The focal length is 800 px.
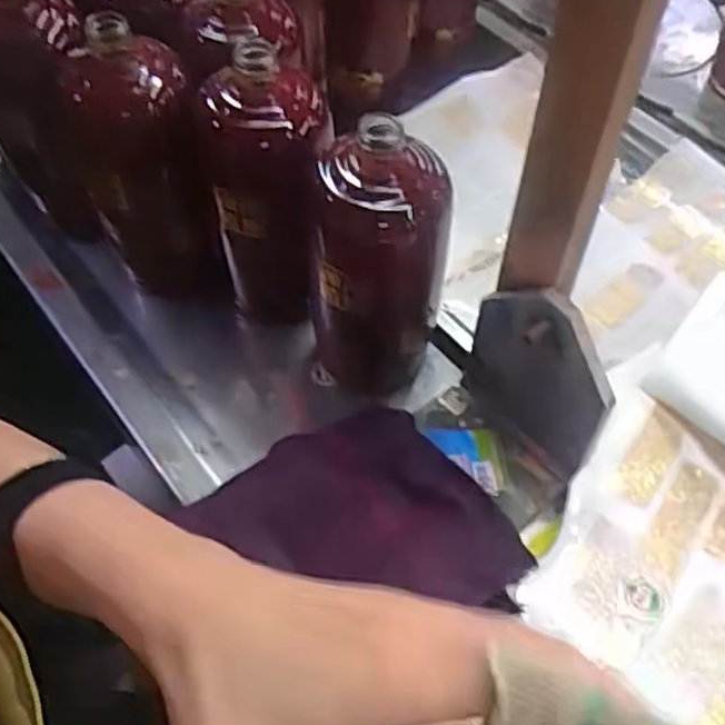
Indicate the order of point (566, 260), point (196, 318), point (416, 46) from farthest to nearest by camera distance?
point (416, 46), point (196, 318), point (566, 260)

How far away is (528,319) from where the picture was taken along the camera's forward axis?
0.44m

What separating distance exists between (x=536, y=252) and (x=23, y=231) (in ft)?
1.35

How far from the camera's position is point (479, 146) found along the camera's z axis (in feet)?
2.05

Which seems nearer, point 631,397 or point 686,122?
point 631,397

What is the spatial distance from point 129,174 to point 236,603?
33.1cm

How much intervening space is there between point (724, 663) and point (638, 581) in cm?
5.9

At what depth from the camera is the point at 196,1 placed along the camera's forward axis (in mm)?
531

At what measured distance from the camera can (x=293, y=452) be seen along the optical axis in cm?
46.9

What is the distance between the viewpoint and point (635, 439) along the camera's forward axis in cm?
48.8

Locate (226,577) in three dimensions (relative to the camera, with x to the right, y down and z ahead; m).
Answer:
(-0.049, 0.077, 0.292)

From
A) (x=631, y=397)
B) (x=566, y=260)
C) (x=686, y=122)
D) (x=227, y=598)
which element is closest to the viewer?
(x=227, y=598)

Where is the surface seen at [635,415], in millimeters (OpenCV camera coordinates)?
(173, 33, 496)

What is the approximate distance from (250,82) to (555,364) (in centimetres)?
23.2

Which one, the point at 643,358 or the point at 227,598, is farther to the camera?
the point at 643,358

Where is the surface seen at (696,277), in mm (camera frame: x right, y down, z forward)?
(253, -64, 585)

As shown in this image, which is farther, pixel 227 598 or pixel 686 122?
pixel 686 122

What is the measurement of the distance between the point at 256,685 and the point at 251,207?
289 mm

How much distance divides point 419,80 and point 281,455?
0.51 metres

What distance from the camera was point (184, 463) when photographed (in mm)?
504

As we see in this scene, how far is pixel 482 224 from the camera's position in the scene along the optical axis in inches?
24.82

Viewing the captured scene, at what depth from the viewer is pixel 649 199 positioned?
2.059 ft

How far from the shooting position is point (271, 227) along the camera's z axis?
0.48 metres
